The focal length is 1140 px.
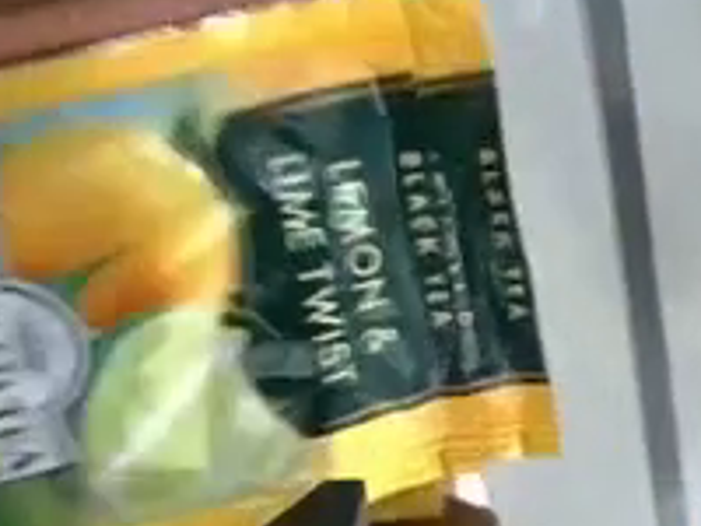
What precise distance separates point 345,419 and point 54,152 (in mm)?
48

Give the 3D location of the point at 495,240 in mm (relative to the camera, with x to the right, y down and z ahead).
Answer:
(19, -3, 149)

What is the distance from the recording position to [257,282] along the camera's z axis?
0.14m

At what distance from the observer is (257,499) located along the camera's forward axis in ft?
0.48

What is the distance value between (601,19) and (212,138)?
1.43 metres

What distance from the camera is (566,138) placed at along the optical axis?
4.814 feet

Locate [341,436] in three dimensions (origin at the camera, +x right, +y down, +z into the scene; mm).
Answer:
(-1, 23, 148)

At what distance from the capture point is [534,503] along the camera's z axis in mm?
1469

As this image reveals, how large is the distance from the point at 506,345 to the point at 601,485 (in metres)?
1.47

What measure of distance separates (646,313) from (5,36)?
1.53 metres

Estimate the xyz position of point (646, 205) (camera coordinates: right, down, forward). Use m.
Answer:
(0.416, -0.081, 1.576)

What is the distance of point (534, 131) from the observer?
1.43 m

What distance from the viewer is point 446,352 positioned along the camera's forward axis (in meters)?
0.15

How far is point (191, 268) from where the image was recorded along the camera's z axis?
14.2 centimetres

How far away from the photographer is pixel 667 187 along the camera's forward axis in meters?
1.61

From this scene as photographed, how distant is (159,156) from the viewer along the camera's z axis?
140mm
